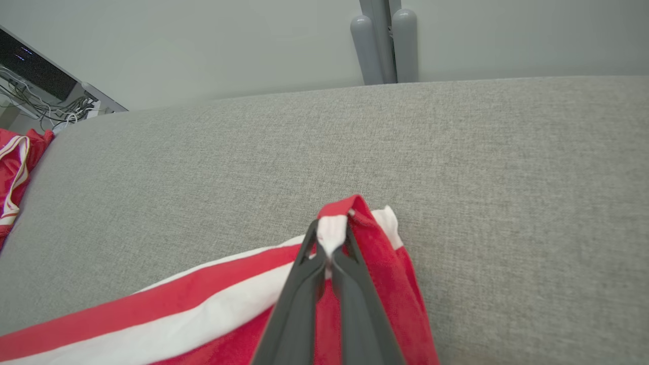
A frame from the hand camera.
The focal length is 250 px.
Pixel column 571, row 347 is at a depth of 8.9 centimetres.
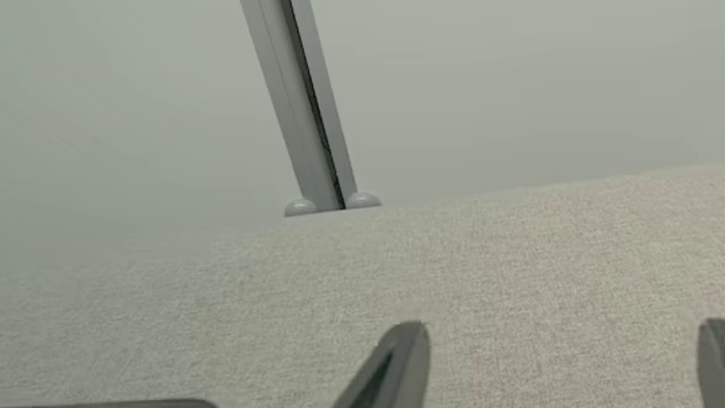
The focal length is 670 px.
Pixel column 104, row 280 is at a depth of 44.0 centimetres.
